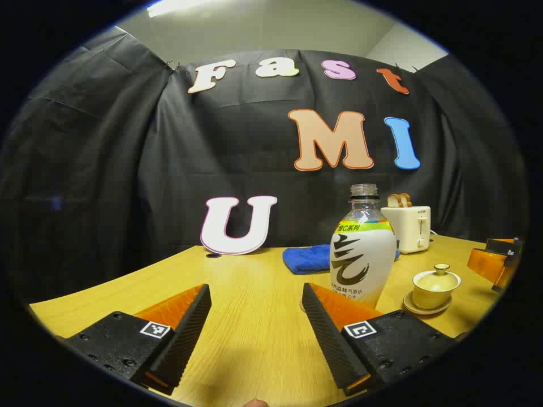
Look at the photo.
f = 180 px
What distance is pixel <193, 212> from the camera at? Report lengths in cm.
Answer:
about 70.4 cm
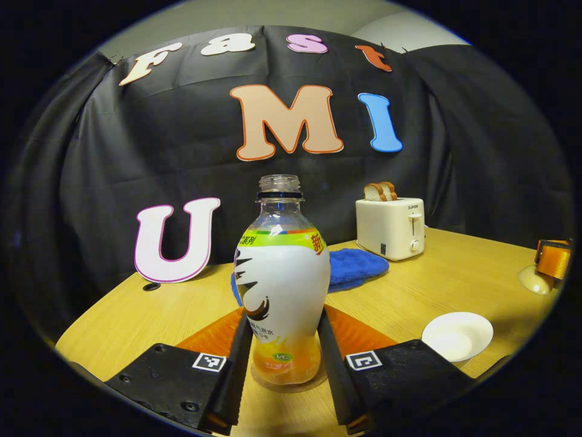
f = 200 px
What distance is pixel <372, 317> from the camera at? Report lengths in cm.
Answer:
about 23.4 cm
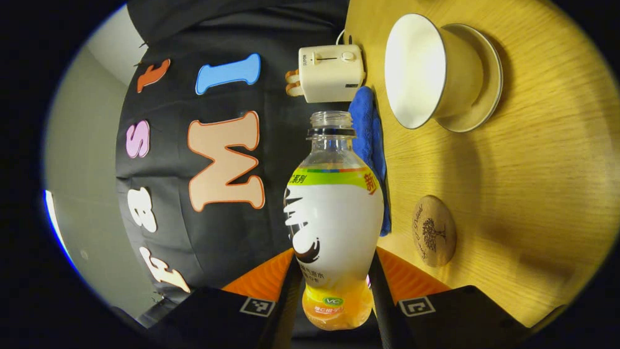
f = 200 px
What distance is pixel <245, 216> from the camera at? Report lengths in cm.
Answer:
about 65.6 cm
